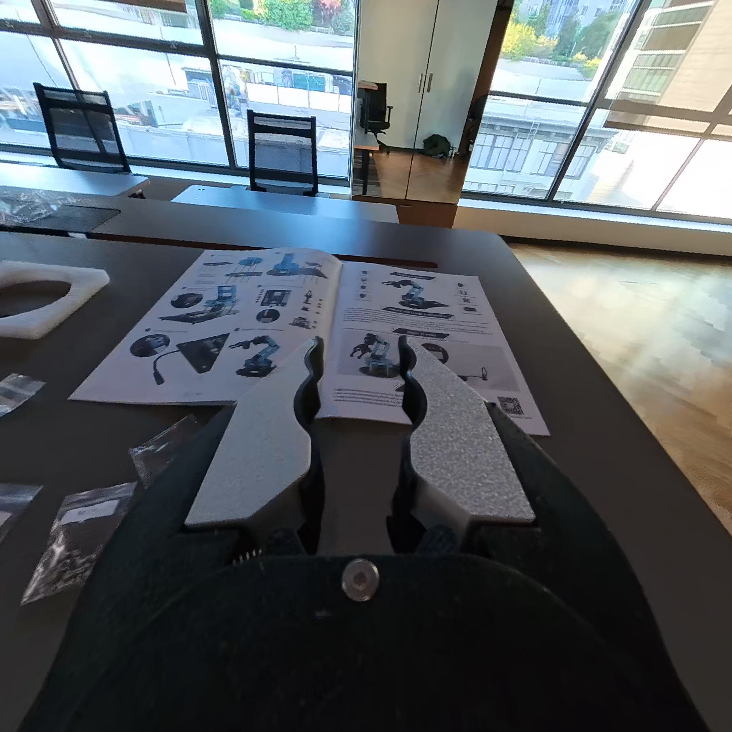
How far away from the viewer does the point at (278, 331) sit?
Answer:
About 32.1 centimetres
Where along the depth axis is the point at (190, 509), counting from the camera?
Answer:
About 6.5 centimetres
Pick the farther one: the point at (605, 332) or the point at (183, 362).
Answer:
The point at (605, 332)
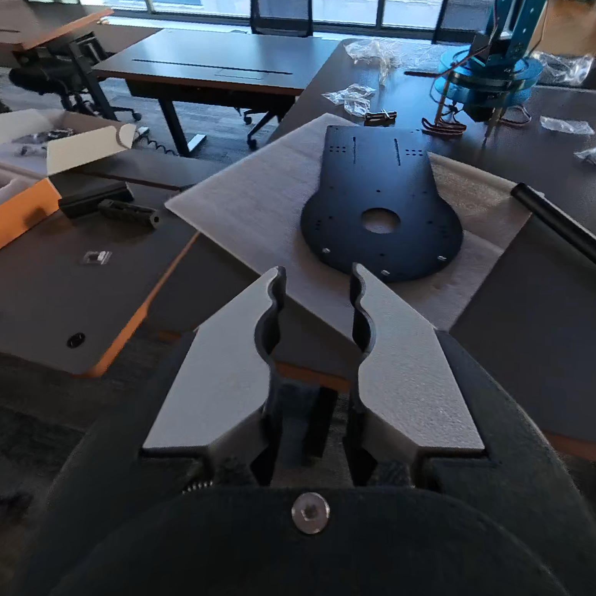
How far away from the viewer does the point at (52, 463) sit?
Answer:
About 120.7 centimetres
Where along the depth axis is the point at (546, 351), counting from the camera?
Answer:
About 22.3 centimetres
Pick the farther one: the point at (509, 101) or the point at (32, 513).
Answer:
The point at (32, 513)
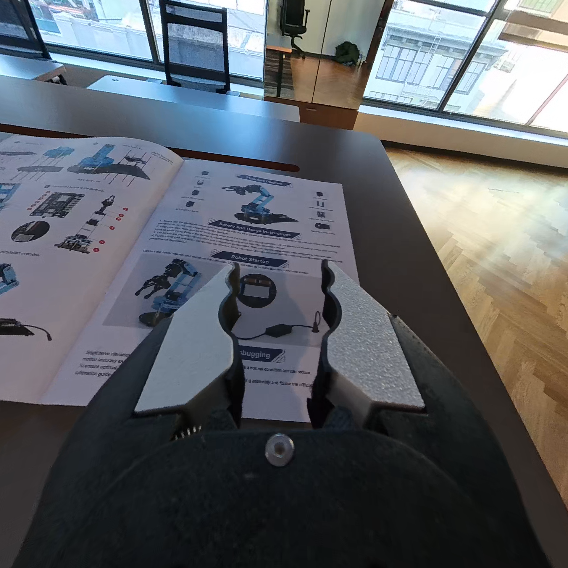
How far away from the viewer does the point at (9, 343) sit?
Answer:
About 14.4 centimetres
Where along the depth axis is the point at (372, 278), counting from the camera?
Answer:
About 23.0 centimetres
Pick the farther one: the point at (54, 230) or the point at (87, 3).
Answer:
The point at (87, 3)
